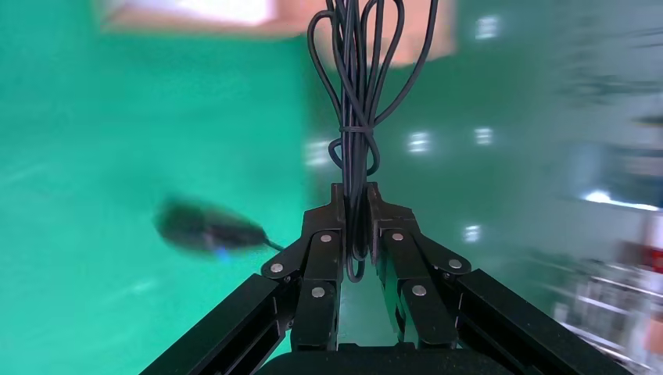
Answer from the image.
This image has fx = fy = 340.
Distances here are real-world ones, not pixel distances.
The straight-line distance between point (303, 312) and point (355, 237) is 6.7 centimeters.
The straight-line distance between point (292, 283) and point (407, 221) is 4.9 centimeters.
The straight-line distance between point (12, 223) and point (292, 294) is 29.9 centimeters.
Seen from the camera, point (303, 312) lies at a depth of 8.3 centimeters.
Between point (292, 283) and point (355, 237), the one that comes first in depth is point (292, 283).
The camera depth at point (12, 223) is 27.2 centimeters.
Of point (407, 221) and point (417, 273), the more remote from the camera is point (407, 221).
